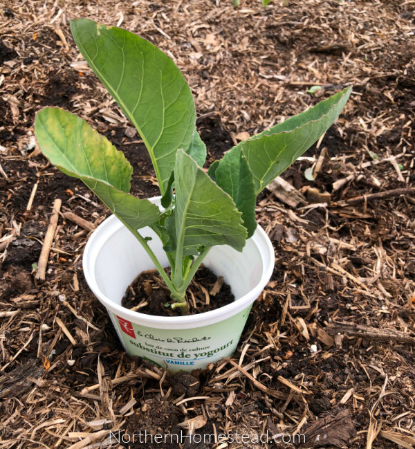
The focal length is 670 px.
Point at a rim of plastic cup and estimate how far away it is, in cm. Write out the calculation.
Position in the image: (173, 320)
Endpoints: (84, 273), (262, 290)
Size in the image = √((262 − 84)² + (290 − 273)²) = 179 px
Physical size ≈ 11.2 cm
Distance from the camera = focal length × physical size / size in the image = 670 × 11.2 / 179 = 41.9 cm
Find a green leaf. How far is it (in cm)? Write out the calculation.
Position in the image: (141, 89)
Endpoints: (86, 19), (199, 161)
Size in the image = √((199 − 86)² + (161 − 19)²) = 181 px
Physical size ≈ 10.7 cm
Distance from the camera = focal length × physical size / size in the image = 670 × 10.7 / 181 = 39.6 cm
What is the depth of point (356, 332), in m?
0.493
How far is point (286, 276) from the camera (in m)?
0.539
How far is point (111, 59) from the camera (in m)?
0.381
